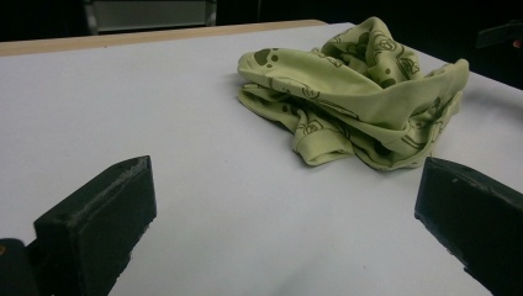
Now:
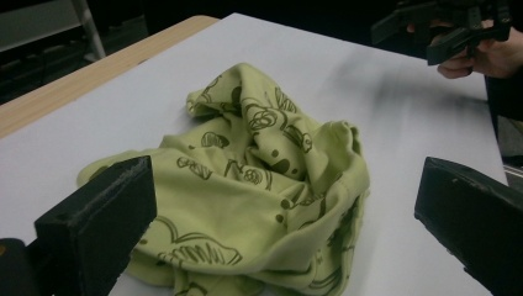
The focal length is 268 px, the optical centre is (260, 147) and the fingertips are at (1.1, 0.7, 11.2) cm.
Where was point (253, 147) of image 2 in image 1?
[370, 67]
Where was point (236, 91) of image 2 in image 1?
[363, 35]
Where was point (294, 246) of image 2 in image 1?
[402, 93]
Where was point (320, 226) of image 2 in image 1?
[427, 80]
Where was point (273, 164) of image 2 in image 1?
[382, 81]
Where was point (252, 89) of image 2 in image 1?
[381, 28]
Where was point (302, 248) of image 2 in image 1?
[407, 98]
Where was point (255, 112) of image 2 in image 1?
[382, 39]
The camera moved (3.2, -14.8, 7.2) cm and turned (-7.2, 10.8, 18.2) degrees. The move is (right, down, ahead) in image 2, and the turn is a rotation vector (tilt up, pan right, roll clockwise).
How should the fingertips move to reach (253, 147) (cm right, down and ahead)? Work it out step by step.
Same point in image 1: (370, 67)
Lens distortion: small
Without the rotation = (370, 67) rotated by (7.2, -10.8, -18.2) degrees = (284, 11)
Parallax in y = 11 - 147 = -136 px
Pixels from centre = 11 - 147 = -136 px
Depth = (focal length · move down - pixels from centre · move ahead) / parallax = (268 · (-14.8) - (-136) · 7.2) / (-136) = (-3966.4 - (-979.2)) / (-136) = -2987.2 / (-136) = 22.0 cm
Right of the camera = (x - centre x) · depth / focal length = (253 - 260) · 22.0 / 268 = -0.6 cm
Down from the camera = (y - centre y) · depth / focal length = (147 - 147) · 22.0 / 268 = 0.0 cm
From the fingertips = (right, down, depth) - fingertips = (-0.6, 0.0, 22.0) - (1.1, 0.7, 11.2) = (-1.7, -0.7, 10.8) cm
Between the fingers? no
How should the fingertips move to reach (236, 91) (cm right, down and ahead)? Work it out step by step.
Same point in image 1: (363, 35)
Lens distortion: small
Without the rotation = (363, 35) rotated by (7.2, -10.8, -18.2) degrees = (268, -21)
Parallax in y = -21 - 91 = -112 px
Pixels from centre = -21 - 147 = -168 px
Depth = (focal length · move down - pixels from centre · move ahead) / parallax = (268 · (-14.8) - (-168) · 7.2) / (-112) = (-3966.4 - (-1209.6)) / (-112) = -2756.8 / (-112) = 24.6 cm
Right of the camera = (x - centre x) · depth / focal length = (236 - 260) · 24.6 / 268 = -2.2 cm
Down from the camera = (y - centre y) · depth / focal length = (91 - 147) · 24.6 / 268 = -5.1 cm
From the fingertips = (right, down, depth) - fingertips = (-2.2, -5.1, 24.6) - (1.1, 0.7, 11.2) = (-3.3, -5.8, 13.4) cm
Between the fingers? no
